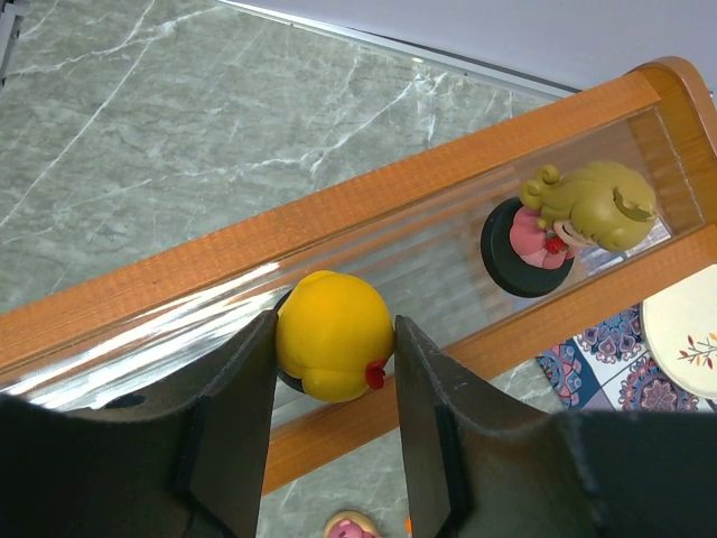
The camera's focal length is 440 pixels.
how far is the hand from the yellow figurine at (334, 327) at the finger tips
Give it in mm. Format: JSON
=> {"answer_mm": 18}
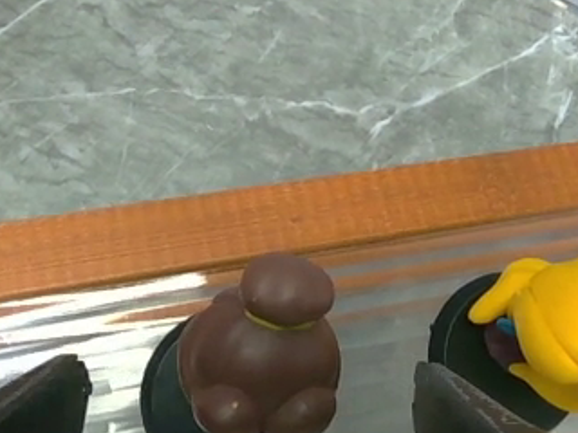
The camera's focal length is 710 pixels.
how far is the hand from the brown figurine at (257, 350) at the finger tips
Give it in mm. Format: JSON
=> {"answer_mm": 23}
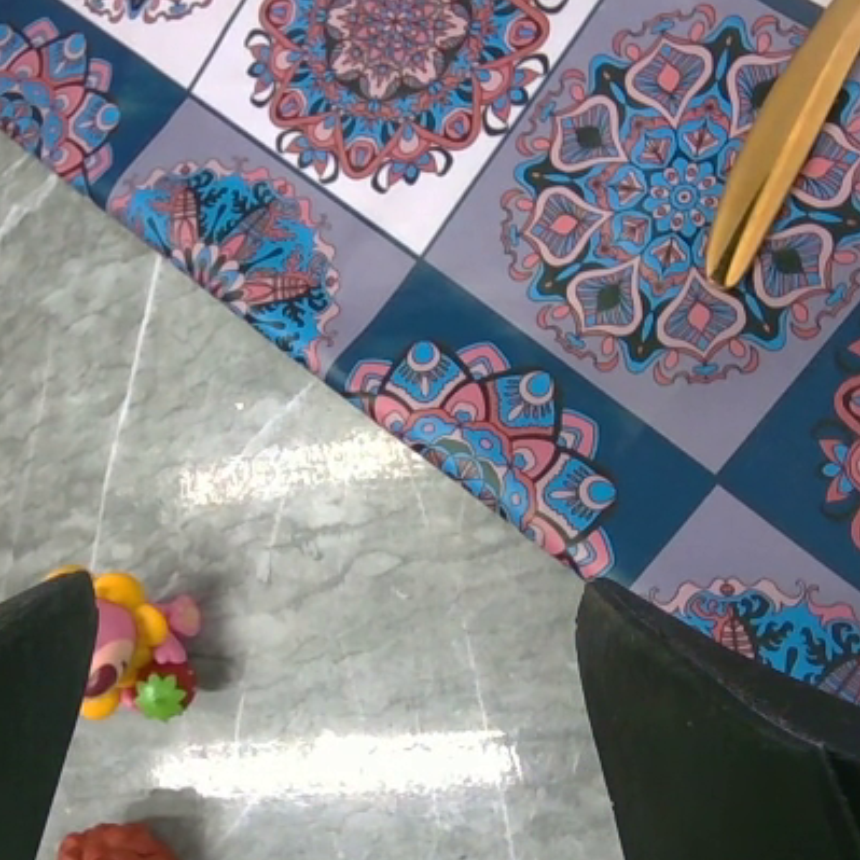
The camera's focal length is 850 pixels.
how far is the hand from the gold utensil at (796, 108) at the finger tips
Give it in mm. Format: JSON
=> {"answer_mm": 199}
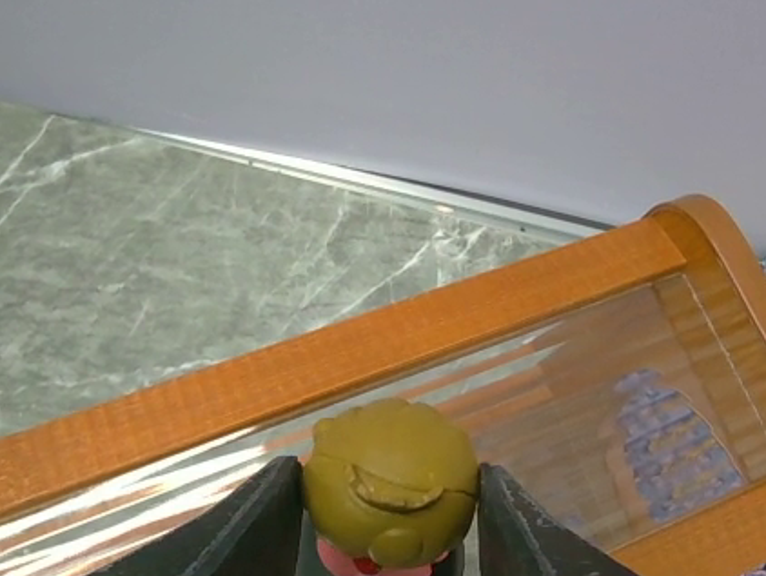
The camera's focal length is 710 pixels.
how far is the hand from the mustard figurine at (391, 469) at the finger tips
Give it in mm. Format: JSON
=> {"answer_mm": 10}
